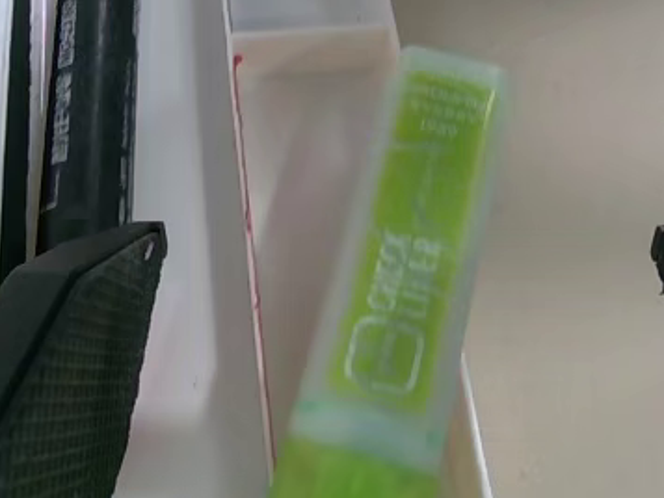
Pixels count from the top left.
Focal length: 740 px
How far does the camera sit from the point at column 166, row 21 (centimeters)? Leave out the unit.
17.0
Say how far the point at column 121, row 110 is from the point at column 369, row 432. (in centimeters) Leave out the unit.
8.4
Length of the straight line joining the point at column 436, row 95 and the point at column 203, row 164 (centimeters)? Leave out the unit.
5.3
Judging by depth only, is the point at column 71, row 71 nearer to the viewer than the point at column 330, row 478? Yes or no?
No
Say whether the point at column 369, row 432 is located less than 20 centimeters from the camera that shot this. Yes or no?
Yes
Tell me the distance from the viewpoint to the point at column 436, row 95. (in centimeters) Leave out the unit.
14.0
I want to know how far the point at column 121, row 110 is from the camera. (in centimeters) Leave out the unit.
15.2
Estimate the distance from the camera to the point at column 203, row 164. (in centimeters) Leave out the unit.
16.0
